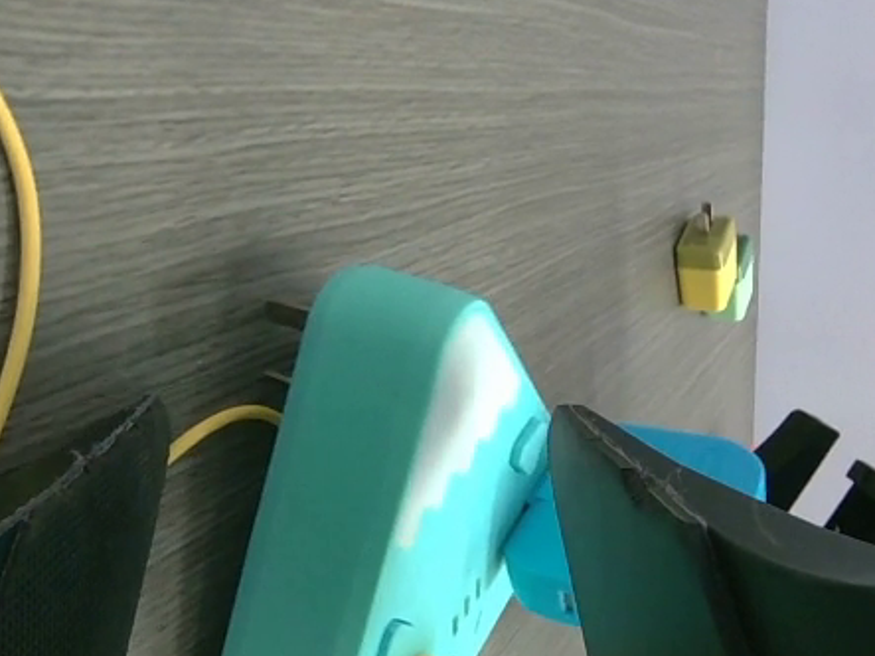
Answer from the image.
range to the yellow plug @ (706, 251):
43.7 cm
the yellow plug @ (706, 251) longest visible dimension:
6.2 cm
